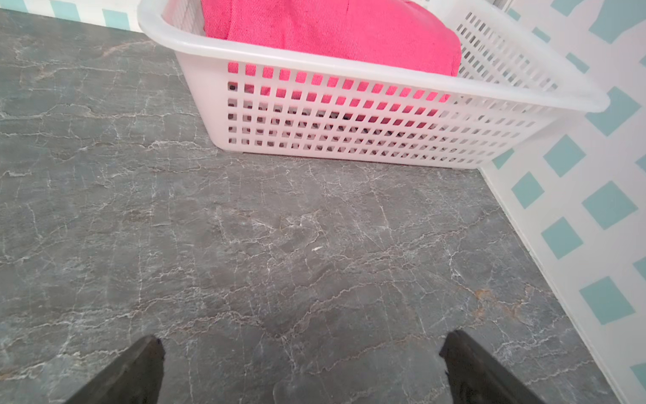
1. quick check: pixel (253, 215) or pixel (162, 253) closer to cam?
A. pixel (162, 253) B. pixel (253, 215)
A.
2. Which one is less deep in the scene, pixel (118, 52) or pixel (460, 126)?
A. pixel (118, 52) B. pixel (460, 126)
B.
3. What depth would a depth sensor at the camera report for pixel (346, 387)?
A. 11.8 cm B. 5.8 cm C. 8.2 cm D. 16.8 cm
D.
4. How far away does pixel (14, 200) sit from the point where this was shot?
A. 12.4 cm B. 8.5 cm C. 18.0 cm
C.
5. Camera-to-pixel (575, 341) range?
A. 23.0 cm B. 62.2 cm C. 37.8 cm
A.
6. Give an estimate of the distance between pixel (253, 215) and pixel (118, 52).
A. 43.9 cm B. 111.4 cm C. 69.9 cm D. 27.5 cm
D.
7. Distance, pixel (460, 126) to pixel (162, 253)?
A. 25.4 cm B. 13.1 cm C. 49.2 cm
A.
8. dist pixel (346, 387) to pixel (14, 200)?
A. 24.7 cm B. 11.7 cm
A.
